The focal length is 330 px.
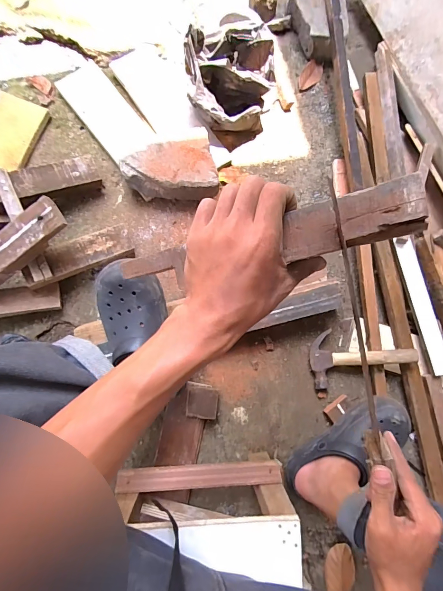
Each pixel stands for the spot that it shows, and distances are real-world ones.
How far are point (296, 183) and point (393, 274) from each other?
31.7 cm

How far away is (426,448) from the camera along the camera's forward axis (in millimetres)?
698

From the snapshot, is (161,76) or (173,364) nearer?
(173,364)

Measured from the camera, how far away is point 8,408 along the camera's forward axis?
13.43 inches

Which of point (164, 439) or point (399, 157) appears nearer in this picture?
point (164, 439)

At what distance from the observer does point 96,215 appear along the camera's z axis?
758 millimetres

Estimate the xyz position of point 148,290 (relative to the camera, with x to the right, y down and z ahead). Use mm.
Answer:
(-123, -8, 551)

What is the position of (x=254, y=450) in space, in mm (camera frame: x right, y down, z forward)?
(71, 330, 698)

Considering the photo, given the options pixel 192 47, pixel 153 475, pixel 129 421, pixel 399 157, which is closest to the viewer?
pixel 129 421

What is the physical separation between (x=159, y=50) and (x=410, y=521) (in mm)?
1072

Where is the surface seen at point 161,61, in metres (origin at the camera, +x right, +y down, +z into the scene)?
(-0.156, -0.606, 0.853)

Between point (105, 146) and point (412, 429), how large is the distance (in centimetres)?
94.5

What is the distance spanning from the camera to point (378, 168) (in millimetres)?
789

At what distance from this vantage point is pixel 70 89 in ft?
2.591

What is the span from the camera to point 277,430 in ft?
2.340

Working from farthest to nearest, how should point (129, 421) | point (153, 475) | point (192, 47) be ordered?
point (192, 47) > point (153, 475) > point (129, 421)

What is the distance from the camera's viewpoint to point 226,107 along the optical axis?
2.579 feet

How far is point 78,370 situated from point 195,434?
34.4 centimetres

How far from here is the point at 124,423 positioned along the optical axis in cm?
25.0

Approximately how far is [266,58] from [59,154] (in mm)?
519

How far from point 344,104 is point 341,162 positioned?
0.125m

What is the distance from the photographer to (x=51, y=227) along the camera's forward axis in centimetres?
57.3
